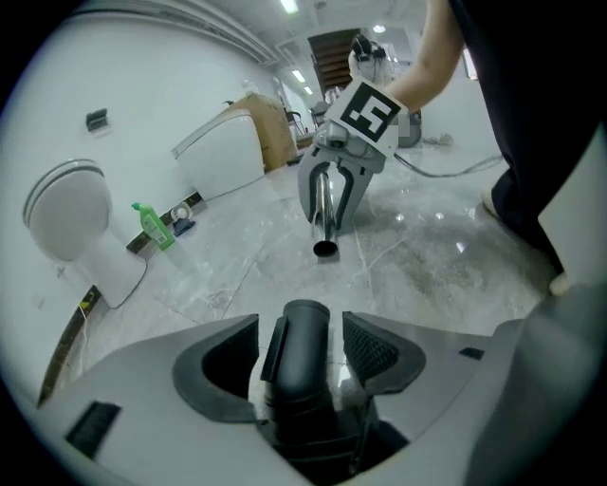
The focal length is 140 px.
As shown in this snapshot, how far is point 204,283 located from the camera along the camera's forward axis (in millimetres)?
233

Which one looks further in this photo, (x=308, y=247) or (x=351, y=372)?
(x=308, y=247)

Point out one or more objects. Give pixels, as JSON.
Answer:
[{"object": "toilet", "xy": [71, 219]}, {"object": "green bottle", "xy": [153, 225]}]

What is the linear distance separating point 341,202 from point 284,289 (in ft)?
0.511

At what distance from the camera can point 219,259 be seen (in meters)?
0.281

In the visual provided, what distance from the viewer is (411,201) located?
0.839 ft

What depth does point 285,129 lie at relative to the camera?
1.222 meters

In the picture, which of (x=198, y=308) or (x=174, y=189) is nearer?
(x=198, y=308)

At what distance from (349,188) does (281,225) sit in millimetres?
170

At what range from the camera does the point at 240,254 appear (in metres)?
0.271

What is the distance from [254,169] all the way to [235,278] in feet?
3.057

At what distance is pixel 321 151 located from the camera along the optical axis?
0.180 m

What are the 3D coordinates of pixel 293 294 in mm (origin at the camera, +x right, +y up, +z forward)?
(-12, -64, 172)

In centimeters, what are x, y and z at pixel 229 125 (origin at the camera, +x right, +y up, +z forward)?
(-44.4, 71.2, 66.7)

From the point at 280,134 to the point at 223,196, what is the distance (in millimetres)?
795

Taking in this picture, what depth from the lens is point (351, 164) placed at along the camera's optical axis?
7.21 inches

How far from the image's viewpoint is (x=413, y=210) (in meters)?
0.233

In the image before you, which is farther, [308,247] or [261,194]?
[261,194]
